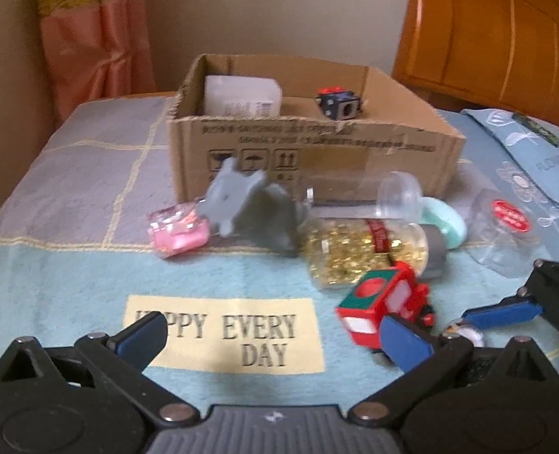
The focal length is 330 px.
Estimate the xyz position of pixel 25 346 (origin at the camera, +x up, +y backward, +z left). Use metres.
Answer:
(-0.036, -0.073, 0.077)

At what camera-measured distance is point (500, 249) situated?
0.770 ft

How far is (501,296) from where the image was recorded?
0.226 m

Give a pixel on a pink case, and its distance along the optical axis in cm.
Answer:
(178, 230), 21.3 cm

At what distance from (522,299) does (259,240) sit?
0.181 m

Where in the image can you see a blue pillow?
(544, 165)

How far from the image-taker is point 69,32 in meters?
0.463

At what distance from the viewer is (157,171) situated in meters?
0.296

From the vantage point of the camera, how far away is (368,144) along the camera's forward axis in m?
0.246

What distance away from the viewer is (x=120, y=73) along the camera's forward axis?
574mm

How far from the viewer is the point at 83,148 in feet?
1.024

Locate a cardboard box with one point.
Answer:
(313, 152)

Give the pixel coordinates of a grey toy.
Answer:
[251, 210]

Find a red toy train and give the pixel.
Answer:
[384,307]

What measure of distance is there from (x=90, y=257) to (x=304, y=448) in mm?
220

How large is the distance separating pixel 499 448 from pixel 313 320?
160 mm

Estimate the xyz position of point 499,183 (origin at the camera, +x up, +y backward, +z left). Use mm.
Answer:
(96, -588, -469)

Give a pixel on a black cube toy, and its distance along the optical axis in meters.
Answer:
(338, 101), 0.378 meters

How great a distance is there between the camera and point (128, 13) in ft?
1.805

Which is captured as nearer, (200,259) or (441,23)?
(200,259)

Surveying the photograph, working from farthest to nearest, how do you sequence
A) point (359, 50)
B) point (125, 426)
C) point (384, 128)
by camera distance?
1. point (359, 50)
2. point (384, 128)
3. point (125, 426)

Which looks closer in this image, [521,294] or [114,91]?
[521,294]

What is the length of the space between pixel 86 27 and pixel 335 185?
1.906ft
